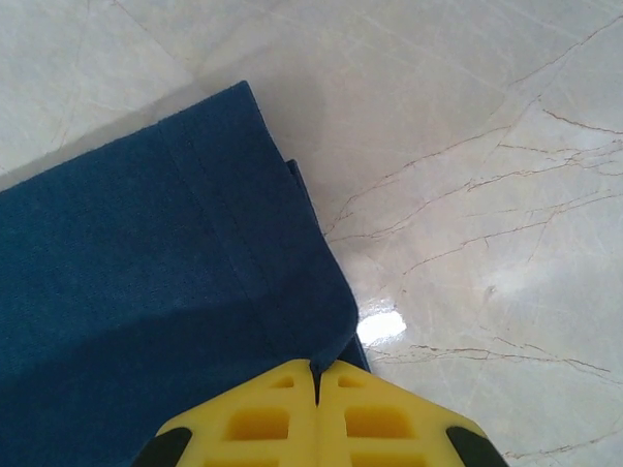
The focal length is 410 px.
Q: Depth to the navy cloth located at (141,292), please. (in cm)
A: Approximately 12.0 cm.
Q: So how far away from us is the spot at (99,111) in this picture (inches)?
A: Approximately 4.4 in.
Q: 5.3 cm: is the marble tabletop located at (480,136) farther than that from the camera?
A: Yes.
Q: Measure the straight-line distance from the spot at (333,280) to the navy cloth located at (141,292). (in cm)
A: Approximately 5.7 cm.
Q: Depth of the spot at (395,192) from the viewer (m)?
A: Approximately 0.127 m.
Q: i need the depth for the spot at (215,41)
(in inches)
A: Approximately 4.3 in.
